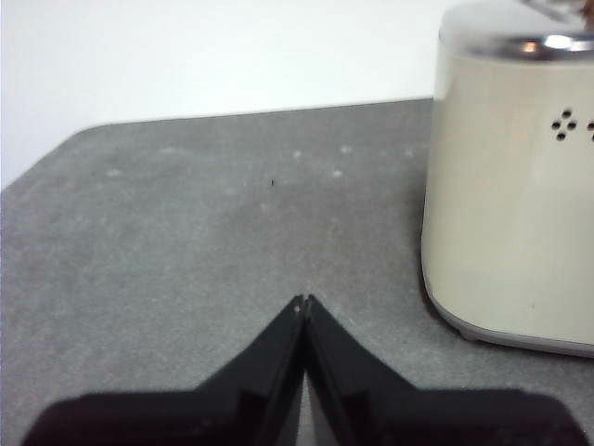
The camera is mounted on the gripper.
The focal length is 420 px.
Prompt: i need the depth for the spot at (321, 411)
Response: 10 centimetres.

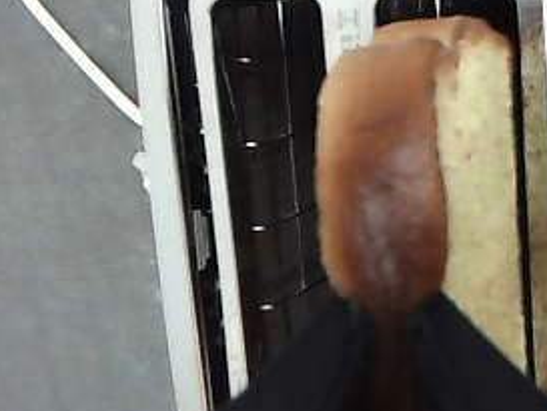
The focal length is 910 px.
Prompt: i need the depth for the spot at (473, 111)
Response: 18 centimetres.

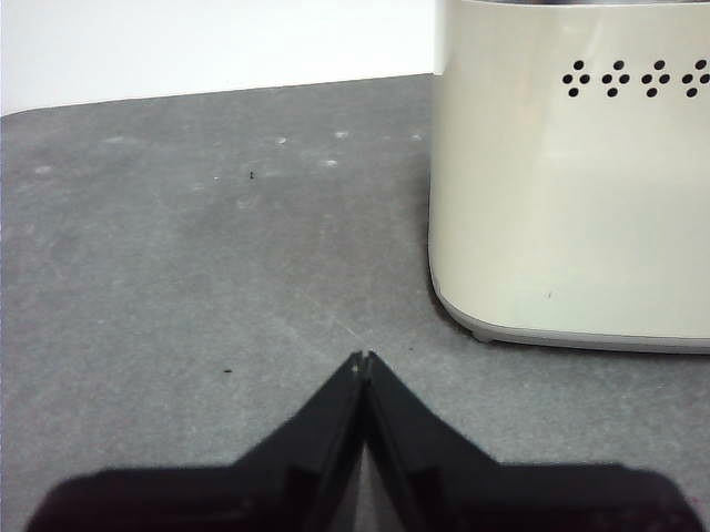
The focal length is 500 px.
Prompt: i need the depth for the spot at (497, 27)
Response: 18 centimetres.

